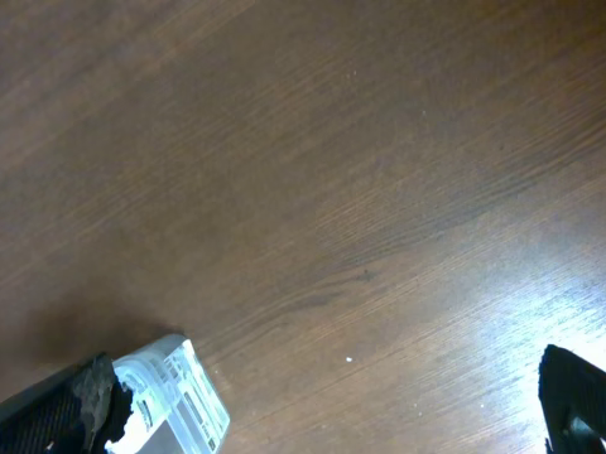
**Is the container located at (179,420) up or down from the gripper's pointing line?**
Down.

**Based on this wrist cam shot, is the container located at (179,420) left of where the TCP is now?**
Yep

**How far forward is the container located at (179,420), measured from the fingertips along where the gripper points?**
15.4 centimetres.

